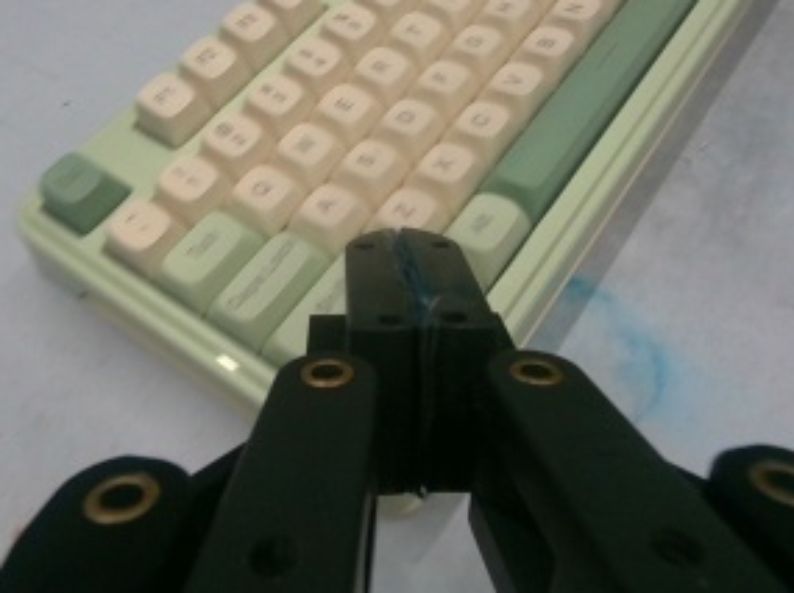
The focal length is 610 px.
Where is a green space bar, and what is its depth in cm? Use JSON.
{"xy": [536, 168], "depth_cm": 16.1}
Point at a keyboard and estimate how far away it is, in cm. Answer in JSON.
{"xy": [452, 109], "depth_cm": 17.7}
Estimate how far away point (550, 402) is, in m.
0.073
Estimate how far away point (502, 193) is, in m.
0.161
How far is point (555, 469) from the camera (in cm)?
6.3
